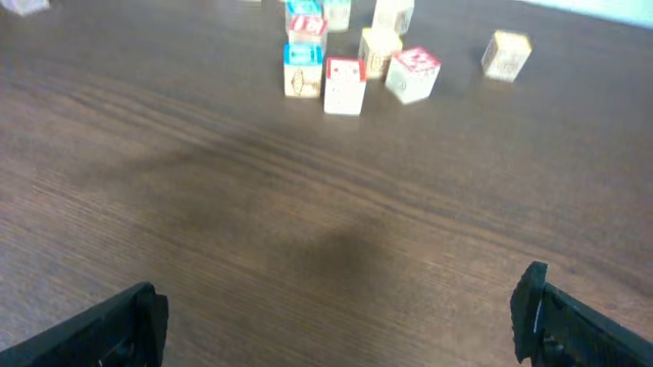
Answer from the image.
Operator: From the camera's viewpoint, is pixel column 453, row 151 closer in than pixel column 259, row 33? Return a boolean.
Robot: True
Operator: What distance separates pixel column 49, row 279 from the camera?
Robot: 17.1 cm.
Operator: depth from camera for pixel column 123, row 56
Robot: 30.1 cm.
